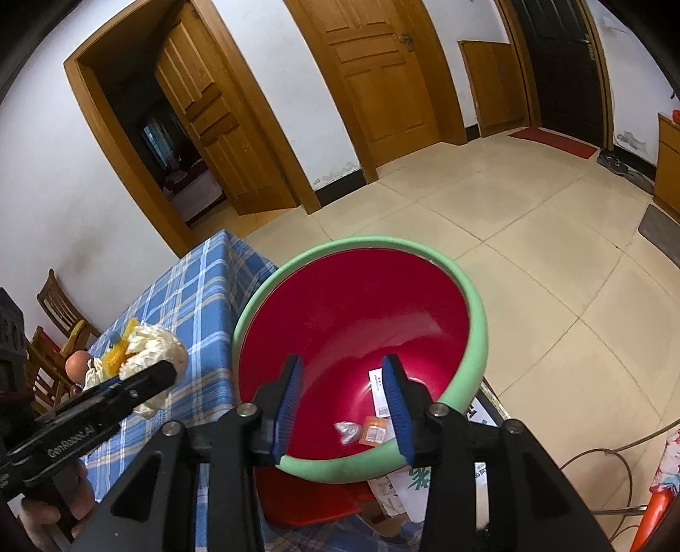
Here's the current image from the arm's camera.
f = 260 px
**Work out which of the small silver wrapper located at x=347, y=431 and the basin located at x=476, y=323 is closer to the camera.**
The basin.

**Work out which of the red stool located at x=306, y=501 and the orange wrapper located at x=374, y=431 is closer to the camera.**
The red stool.

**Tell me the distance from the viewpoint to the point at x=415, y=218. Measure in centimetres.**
121.5 centimetres.

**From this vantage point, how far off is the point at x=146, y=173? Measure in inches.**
47.2 inches.

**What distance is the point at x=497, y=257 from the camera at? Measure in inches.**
34.0 inches.

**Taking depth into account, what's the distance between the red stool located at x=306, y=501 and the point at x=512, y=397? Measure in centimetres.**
59.3 centimetres.

